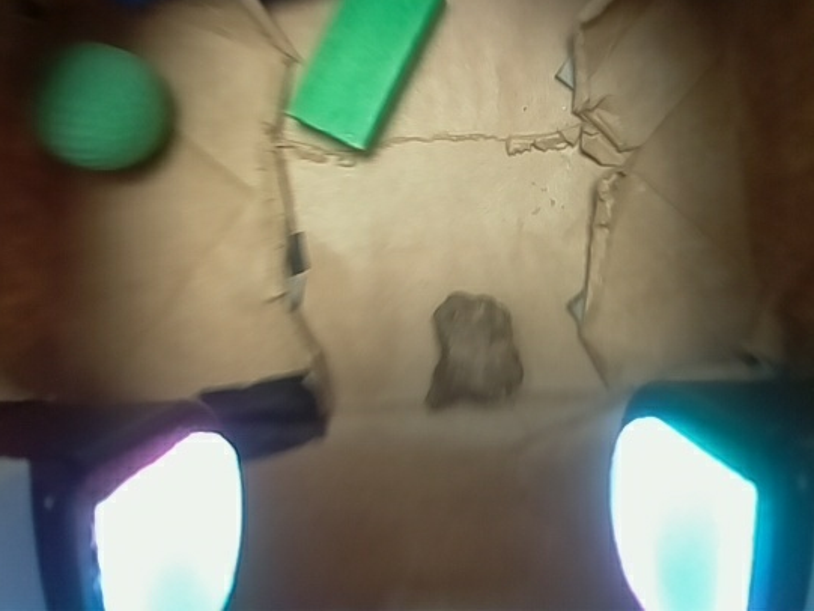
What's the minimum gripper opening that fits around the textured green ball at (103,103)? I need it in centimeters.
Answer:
4.0
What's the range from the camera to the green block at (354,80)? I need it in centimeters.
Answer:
16.0
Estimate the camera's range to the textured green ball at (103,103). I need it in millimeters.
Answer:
149
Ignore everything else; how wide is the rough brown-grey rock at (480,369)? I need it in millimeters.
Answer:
23
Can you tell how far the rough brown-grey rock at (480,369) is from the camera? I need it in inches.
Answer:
5.8
